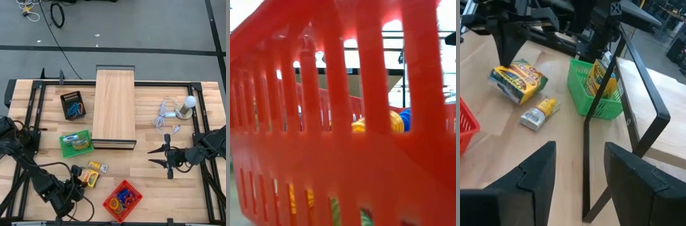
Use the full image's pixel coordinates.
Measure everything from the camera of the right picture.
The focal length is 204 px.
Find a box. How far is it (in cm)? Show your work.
Location: (519, 81)
Edge pixels: (505, 67), (535, 94)
Apparent size = √((535 − 505)² + (94 − 67)²) = 40 px
True size ≈ 7.5 cm
Distance = focal length × true size / apparent size = 204 × 7.5 / 40 = 38.2 cm
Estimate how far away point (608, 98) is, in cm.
40.5
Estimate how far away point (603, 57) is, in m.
0.452
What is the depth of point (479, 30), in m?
0.400
